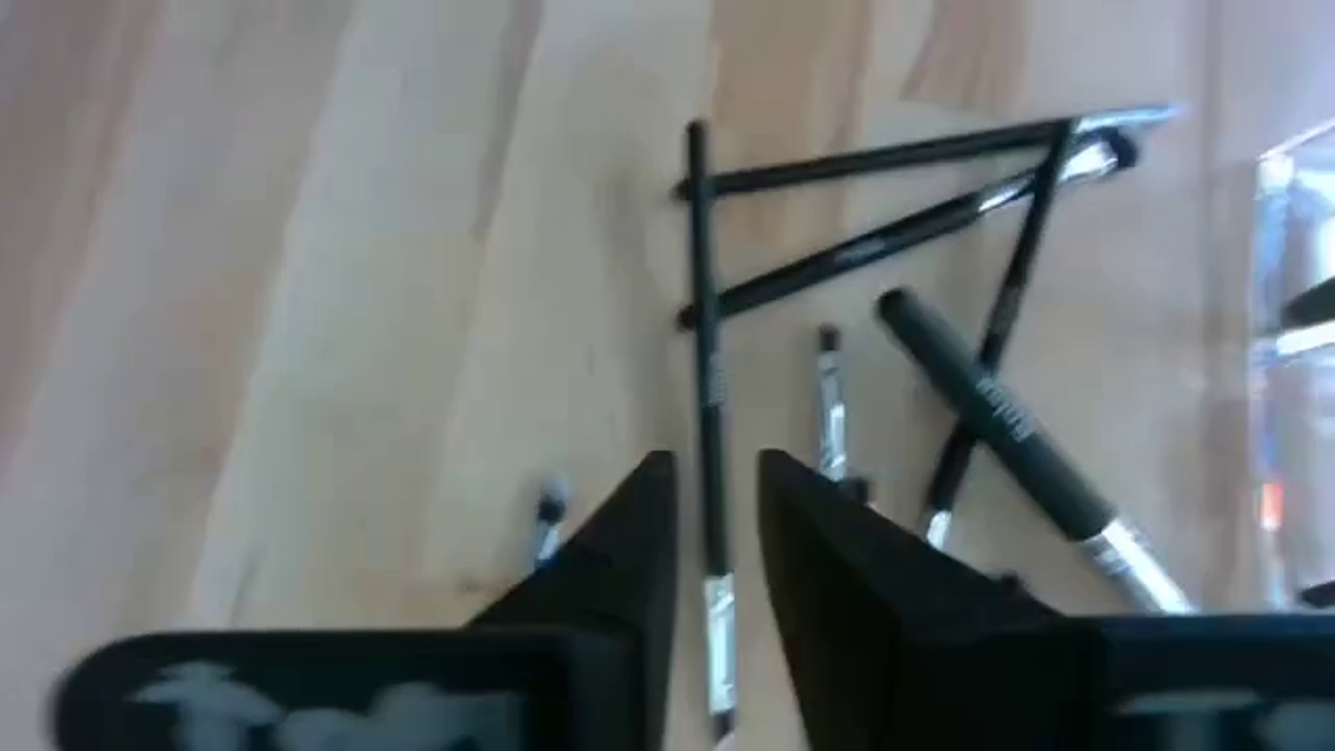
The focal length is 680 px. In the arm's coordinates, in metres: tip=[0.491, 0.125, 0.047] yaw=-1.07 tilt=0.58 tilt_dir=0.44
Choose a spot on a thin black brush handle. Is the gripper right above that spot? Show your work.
Thin black brush handle: pixel (989, 409)
Going straight down, the gripper lands at: (701, 495)
Error right in the picture ≈ 0.062 m
Error up in the picture ≈ 0.018 m
Picture right, in the arm's axes = (cos(yaw), sin(yaw)) = (cos(-1.07), sin(-1.07)) = (0.480, -0.877)
Picture up, in the arm's axes = (-sin(yaw), cos(yaw)) = (0.877, 0.480)
Move = error right × picture right + error up × picture up = 0.062 × (0.480, -0.877) + 0.018 × (0.877, 0.480) = (0.046, -0.046) m
New position = tip + move = (0.491, 0.125) + (0.046, -0.046) = (0.537, 0.079) m
Length of the move = √(0.046² + (-0.046)²) = 0.065 m
Lined up (within 0.02 m)? 0.065 ≥ 0.02, so no
